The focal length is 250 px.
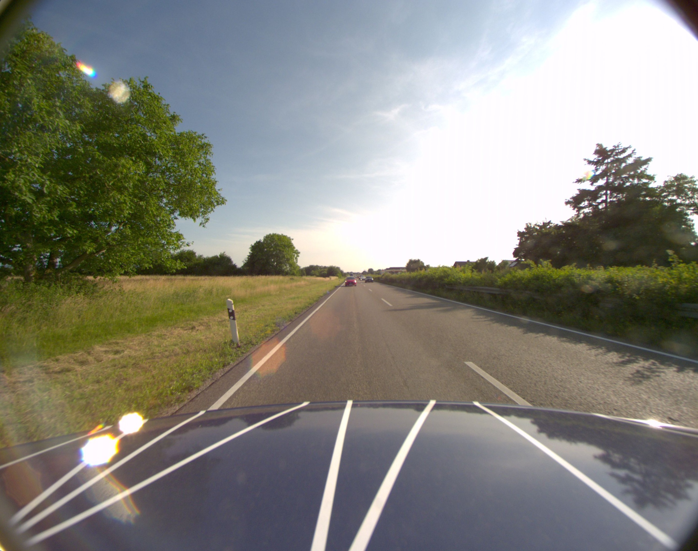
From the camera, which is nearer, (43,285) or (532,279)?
(532,279)

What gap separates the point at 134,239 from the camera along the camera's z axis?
38.6ft

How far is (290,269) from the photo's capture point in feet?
195

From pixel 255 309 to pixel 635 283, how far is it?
14.4 meters

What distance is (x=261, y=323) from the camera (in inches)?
354

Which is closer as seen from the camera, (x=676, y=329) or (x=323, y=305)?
(x=676, y=329)

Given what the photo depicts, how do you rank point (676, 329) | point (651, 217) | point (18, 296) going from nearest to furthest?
point (676, 329) < point (18, 296) < point (651, 217)

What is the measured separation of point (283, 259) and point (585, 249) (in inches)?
1991

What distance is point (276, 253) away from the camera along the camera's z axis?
182 ft

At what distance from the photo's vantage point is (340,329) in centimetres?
764

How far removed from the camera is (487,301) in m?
12.0

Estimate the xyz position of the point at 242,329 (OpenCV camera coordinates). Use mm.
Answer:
(-3508, 1673, 7951)

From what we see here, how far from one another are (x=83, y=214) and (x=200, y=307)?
17.5 ft

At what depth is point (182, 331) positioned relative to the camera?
8.17 meters

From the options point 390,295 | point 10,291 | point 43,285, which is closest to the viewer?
point 10,291

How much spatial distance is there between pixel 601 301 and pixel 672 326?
1539 millimetres

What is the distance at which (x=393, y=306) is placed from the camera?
40.8 ft

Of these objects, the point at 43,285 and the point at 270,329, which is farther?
the point at 43,285

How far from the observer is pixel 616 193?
27622mm

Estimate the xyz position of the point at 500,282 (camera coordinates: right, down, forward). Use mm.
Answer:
(6846, 208, 11202)

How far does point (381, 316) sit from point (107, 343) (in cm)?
835

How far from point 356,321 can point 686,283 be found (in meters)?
8.18

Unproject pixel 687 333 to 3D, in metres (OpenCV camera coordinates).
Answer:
(6.68, 1.09, 4.85)
